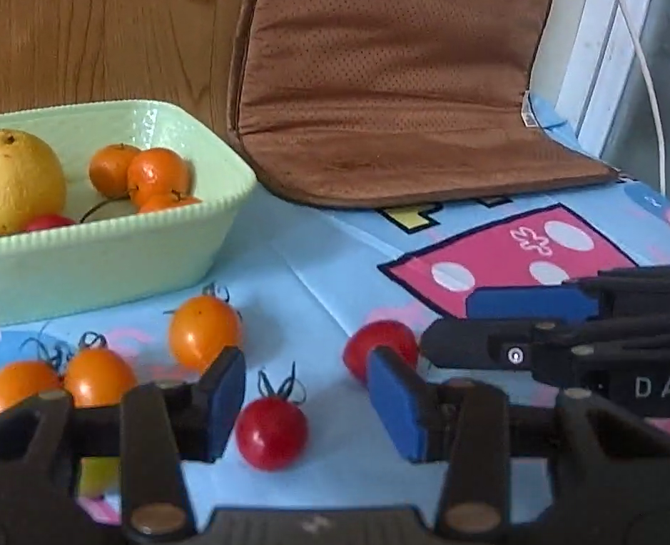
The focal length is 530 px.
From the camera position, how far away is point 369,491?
0.179 m

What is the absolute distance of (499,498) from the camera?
6.6 cm

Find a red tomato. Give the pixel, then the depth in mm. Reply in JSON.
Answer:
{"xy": [272, 432], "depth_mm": 172}

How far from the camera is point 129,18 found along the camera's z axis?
34.1cm

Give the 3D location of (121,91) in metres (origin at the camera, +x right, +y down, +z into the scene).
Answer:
(-0.166, -0.140, 0.373)

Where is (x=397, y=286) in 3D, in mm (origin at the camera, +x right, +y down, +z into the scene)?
(34, 8, 286)

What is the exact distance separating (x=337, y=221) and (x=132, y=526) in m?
0.287

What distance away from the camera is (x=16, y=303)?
20.1cm

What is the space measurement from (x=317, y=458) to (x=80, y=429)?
118 mm

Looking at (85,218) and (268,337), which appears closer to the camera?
(268,337)

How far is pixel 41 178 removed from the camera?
0.771 feet

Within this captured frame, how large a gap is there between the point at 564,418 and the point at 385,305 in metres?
0.183

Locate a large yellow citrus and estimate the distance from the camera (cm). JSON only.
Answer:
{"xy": [8, 181], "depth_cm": 22.2}

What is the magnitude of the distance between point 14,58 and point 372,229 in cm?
28.4

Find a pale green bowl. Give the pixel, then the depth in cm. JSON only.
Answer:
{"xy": [74, 270], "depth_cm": 20.2}

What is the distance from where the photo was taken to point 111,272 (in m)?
0.216

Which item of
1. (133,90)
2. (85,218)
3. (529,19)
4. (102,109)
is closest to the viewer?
(85,218)

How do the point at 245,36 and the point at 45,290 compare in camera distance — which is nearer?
the point at 45,290

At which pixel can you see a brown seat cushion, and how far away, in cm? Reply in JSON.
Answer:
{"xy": [395, 45], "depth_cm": 45.9}

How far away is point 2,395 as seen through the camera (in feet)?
0.496

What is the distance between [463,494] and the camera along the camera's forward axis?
0.219 ft
